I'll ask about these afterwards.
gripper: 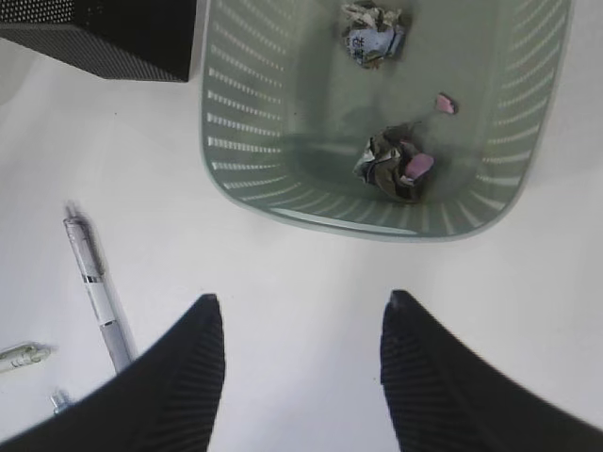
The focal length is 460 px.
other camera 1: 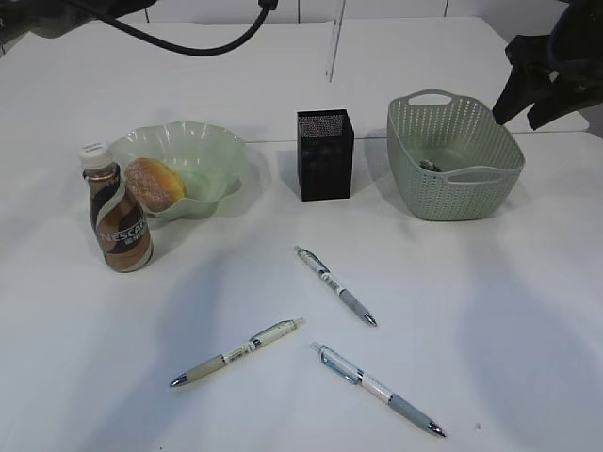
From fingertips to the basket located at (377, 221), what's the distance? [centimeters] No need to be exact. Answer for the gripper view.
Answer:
about 11 cm
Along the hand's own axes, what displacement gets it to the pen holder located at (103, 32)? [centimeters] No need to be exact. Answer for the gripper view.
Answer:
left: 10 cm, then up: 6 cm, then forward: 16 cm
